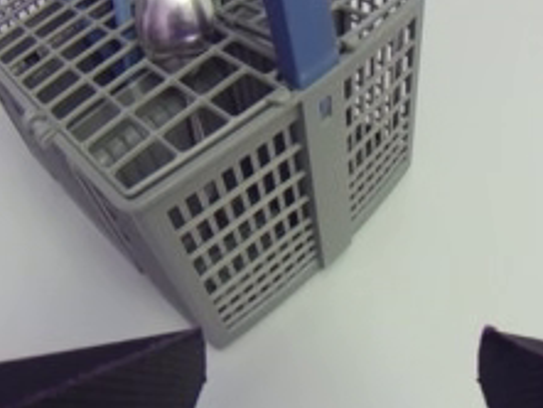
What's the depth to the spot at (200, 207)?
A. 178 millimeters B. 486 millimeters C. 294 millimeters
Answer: A
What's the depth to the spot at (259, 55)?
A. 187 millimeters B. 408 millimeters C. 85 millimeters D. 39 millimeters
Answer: A
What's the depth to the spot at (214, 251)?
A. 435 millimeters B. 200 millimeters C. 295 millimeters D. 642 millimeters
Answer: B
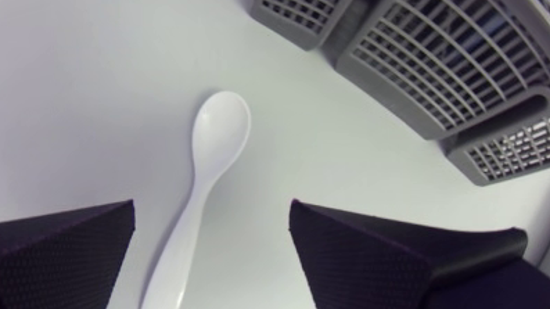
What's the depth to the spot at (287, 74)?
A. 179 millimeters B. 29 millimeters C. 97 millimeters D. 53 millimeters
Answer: A
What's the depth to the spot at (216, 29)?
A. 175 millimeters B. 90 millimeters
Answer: A
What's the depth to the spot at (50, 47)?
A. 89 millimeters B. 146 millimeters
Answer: B
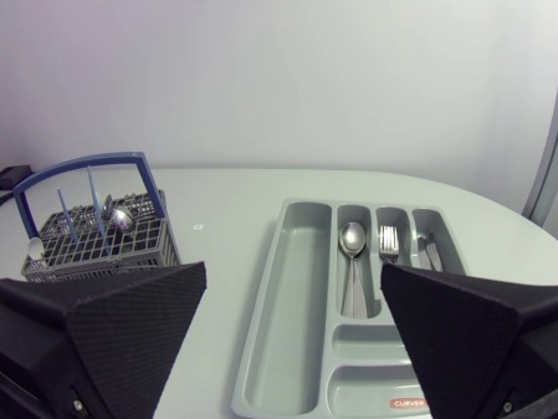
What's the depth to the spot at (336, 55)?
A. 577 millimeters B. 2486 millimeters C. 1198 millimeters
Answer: A
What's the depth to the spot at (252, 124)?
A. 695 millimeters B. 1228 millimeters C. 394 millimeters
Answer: A
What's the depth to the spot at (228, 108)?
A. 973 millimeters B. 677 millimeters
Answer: B
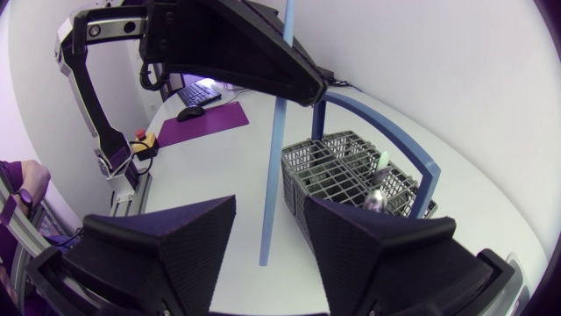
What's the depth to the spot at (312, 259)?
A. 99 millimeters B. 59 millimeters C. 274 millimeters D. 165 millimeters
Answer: C
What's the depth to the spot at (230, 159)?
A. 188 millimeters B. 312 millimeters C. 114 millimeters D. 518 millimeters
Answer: D
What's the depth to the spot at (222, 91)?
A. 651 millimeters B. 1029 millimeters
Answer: B
